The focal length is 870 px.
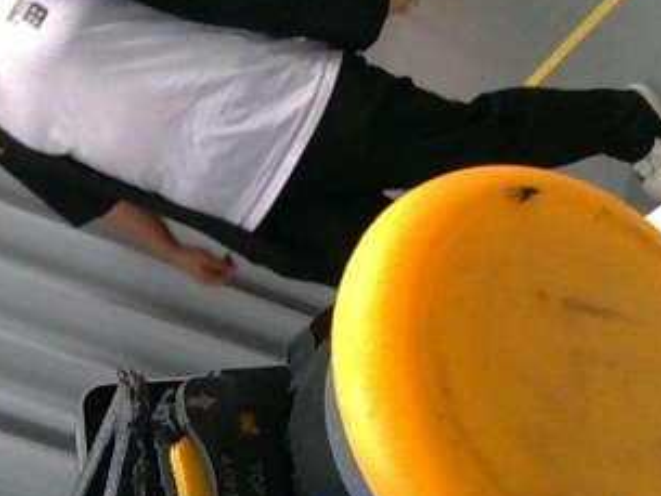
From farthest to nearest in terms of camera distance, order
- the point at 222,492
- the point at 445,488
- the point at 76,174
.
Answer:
the point at 76,174 > the point at 222,492 > the point at 445,488

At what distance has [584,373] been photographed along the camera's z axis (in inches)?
2.64

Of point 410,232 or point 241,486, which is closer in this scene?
point 410,232

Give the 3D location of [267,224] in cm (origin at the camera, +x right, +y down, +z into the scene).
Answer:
(-10.1, -3.7, 136.1)

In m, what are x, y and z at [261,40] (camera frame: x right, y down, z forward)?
(-0.101, -0.296, 1.243)

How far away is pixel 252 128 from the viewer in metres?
1.246

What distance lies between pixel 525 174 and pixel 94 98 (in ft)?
3.978

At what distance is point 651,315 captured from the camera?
0.072 m

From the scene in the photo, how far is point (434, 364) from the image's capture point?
0.062 m

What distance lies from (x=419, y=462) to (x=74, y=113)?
124.6cm

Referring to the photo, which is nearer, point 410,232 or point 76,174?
point 410,232

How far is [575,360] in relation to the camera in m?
0.067

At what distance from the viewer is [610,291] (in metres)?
0.071

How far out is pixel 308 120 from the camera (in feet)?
4.117

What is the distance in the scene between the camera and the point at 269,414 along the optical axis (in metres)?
0.094

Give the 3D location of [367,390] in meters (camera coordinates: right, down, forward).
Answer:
(0.003, 0.010, 0.062)

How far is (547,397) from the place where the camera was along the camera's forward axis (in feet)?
0.213

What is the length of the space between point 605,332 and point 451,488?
0.062 ft

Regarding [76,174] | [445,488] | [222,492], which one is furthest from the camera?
[76,174]

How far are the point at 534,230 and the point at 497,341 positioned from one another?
1.0 cm

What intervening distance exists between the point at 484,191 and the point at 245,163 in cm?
122.3

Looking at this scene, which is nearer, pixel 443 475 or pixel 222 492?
pixel 443 475

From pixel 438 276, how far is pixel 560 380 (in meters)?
0.012
